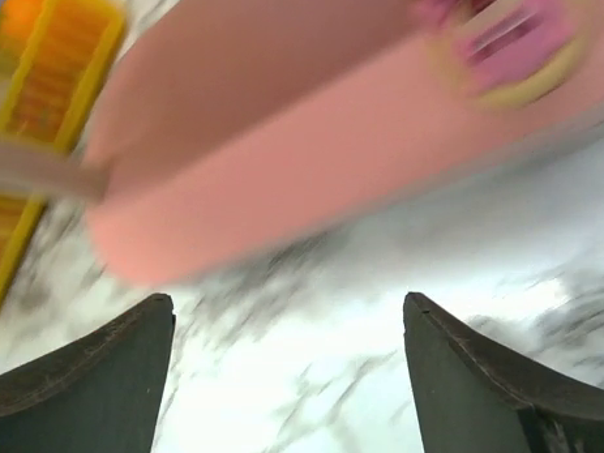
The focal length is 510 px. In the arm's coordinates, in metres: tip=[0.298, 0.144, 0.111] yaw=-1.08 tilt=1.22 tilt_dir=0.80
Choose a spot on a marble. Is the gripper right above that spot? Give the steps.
Marble: pixel (581, 255)
Spot straight below the gripper: (436, 323)
Error right in the picture: about 0.061 m
Error up in the picture: about 0.022 m
Picture right, in the arm's axes = (cos(yaw), sin(yaw)) = (cos(-1.08), sin(-1.08)) = (0.471, -0.882)
Picture up, in the arm's axes = (-sin(yaw), cos(yaw)) = (0.882, 0.471)
Move = error right * picture right + error up * picture up = 0.061 * (0.471, -0.882) + 0.022 * (0.882, 0.471) = (0.048, -0.043) m
Goal = tip + move = (0.298, 0.144) + (0.048, -0.043) = (0.346, 0.101) m
Distance to move = sqrt(0.048^2 + (-0.043)^2) = 0.064 m
Lined up (within 0.02 m)? 0.064 >= 0.02, so no
